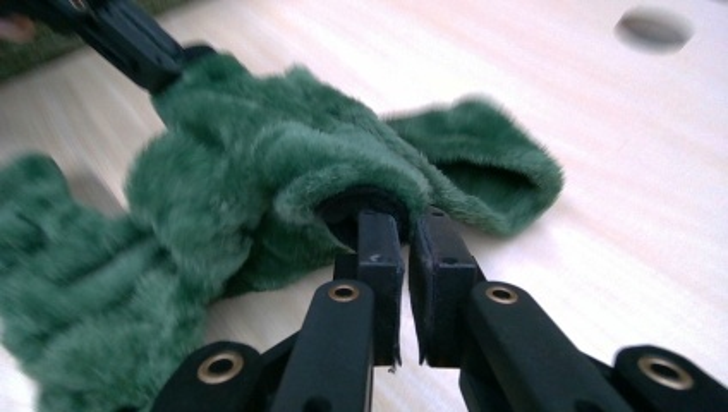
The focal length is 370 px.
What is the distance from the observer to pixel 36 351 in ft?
0.421

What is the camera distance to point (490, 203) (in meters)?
0.183

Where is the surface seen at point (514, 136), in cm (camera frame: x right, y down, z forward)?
(7.1, -3.3, 17.5)

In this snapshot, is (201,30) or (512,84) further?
(201,30)

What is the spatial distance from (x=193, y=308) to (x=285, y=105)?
3.62 inches

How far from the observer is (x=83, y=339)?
12.3 cm

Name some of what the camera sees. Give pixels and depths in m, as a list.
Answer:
- garment (258, 155): 0.130 m

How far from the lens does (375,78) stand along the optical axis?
0.856 ft

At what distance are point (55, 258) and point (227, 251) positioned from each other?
0.068m

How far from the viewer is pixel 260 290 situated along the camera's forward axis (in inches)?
7.09

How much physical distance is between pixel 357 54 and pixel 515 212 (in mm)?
167

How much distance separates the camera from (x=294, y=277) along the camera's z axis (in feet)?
0.591

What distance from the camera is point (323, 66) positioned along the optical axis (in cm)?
27.0

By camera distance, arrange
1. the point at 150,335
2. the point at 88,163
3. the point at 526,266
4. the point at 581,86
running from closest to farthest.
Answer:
the point at 150,335 < the point at 526,266 < the point at 88,163 < the point at 581,86

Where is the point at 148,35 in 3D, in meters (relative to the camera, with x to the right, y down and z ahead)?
(-0.106, -0.084, 0.182)

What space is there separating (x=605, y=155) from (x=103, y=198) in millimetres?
293

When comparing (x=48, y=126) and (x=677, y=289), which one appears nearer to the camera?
(x=677, y=289)

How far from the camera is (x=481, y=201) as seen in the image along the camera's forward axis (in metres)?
0.182
